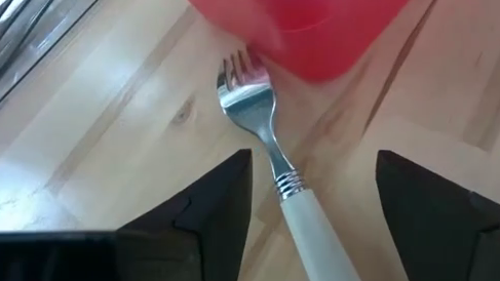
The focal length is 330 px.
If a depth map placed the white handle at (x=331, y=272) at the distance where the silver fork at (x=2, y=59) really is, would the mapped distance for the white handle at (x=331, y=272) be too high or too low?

too high

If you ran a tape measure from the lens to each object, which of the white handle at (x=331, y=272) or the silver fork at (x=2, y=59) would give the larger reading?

the silver fork

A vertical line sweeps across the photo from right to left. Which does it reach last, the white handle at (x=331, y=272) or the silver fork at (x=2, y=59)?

the silver fork

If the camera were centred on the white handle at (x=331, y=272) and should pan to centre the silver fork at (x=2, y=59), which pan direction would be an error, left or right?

right

